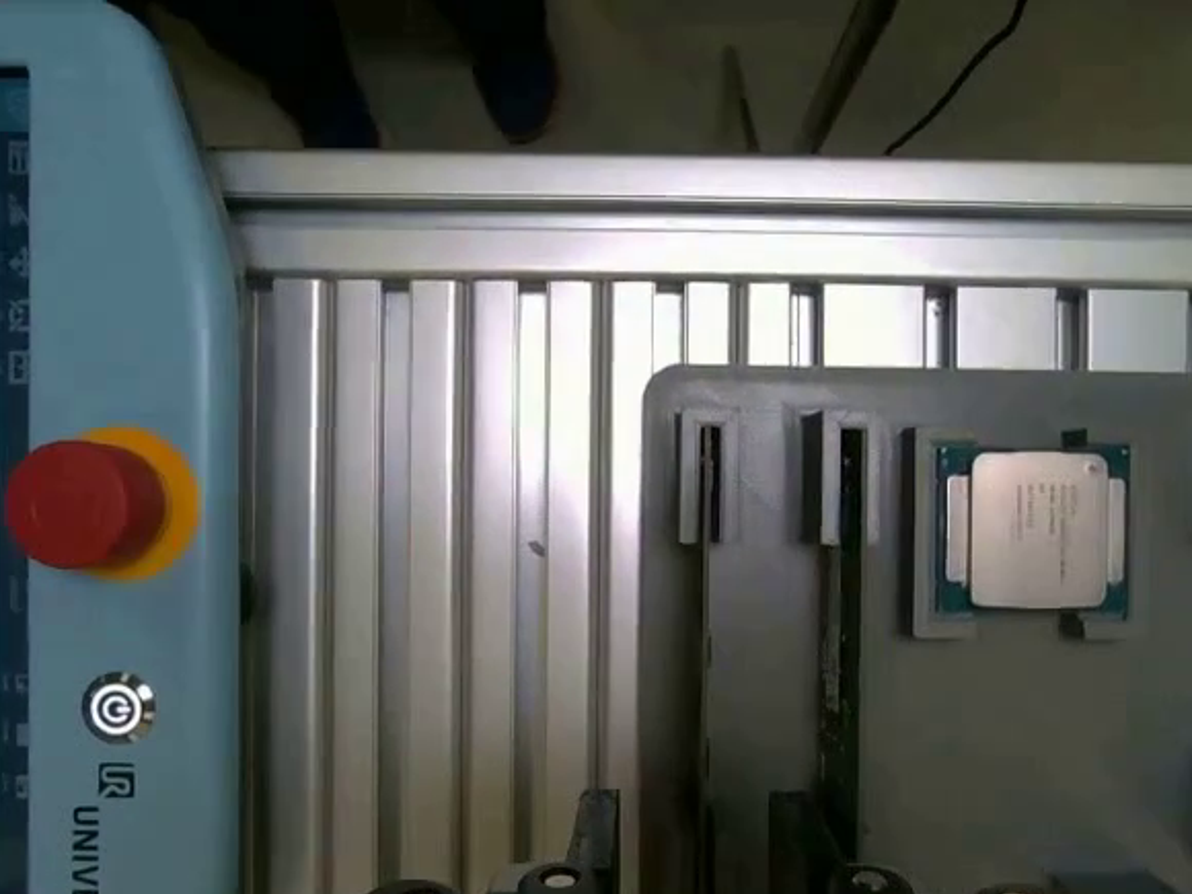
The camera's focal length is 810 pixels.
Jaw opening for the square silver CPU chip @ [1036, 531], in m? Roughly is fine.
Looks like 0.04 meters.
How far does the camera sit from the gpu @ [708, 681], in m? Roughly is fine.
Roughly 0.21 meters.
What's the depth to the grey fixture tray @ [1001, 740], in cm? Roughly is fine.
Looks like 23 centimeters.
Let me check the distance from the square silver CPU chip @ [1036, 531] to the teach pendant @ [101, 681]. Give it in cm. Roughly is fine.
Straight line: 24 centimeters.
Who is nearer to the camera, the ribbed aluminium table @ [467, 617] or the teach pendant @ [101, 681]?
The teach pendant is closer.
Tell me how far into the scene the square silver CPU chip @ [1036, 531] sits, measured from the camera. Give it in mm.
About 216 millimeters from the camera.
